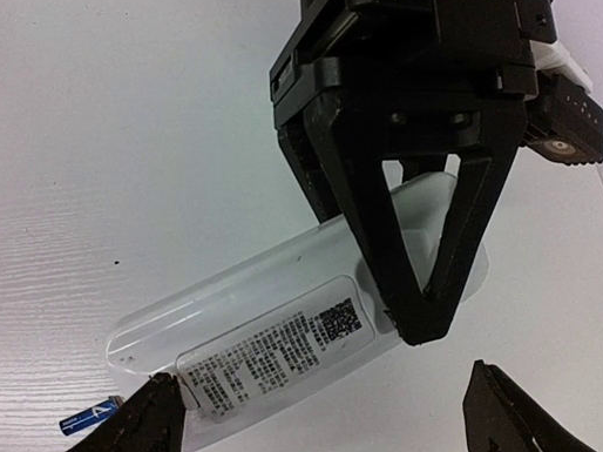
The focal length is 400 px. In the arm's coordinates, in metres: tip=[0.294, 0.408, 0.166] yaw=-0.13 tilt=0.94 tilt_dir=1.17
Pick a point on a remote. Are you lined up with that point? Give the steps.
Remote: at (278, 349)
Spot straight below the gripper: (304, 392)
Offset right in the picture ≈ -0.009 m
Offset up in the picture ≈ 0.013 m
Picture right, in the arm's axes = (cos(yaw), sin(yaw)) = (cos(-0.13), sin(-0.13)) = (0.992, -0.130)
Picture up, in the arm's axes = (-sin(yaw), cos(yaw)) = (0.130, 0.992)
Move = offset right × picture right + offset up × picture up = -0.009 × (0.992, -0.130) + 0.013 × (0.130, 0.992) = (-0.007, 0.014) m
Target = tip + move = (0.294, 0.408) + (-0.007, 0.014) = (0.287, 0.422) m
Distance to move = √((-0.007)² + 0.014²) = 0.016 m
Lined up (within 0.02 m)? 0.016 < 0.02, so yes
